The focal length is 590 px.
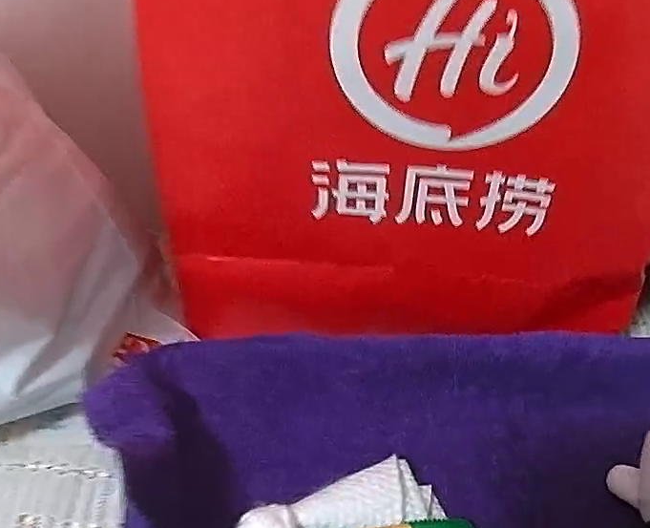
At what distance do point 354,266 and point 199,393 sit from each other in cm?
8.5

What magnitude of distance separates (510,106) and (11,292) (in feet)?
0.65

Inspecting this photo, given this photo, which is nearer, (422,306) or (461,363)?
(461,363)

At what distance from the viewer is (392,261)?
253 millimetres

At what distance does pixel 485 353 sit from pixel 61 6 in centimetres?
28.6

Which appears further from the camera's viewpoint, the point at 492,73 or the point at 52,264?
the point at 52,264

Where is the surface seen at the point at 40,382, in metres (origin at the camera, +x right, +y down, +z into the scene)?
(-0.124, 0.042, 0.231)

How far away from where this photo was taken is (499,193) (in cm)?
22.8

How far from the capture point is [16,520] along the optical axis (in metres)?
0.21

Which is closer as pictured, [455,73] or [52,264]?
[455,73]

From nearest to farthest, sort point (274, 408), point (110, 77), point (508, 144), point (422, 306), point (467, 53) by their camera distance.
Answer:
point (467, 53)
point (508, 144)
point (274, 408)
point (422, 306)
point (110, 77)

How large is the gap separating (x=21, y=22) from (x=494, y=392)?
0.32m

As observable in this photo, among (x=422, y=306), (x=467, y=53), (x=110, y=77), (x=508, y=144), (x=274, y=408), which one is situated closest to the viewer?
(x=467, y=53)

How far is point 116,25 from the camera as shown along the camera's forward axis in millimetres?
285

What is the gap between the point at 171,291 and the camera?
0.29m

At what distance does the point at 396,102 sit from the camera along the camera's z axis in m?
0.21

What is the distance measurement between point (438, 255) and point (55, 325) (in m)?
0.17

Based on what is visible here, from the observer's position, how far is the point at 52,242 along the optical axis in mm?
224

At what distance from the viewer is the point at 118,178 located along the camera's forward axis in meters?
0.27

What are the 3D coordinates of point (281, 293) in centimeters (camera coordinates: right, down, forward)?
(-2.0, 1.3, 26.8)

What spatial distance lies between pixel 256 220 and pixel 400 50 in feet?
0.30

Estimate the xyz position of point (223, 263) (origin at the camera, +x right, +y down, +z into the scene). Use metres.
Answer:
(-0.045, -0.002, 0.263)

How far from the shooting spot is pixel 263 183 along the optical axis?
235 millimetres
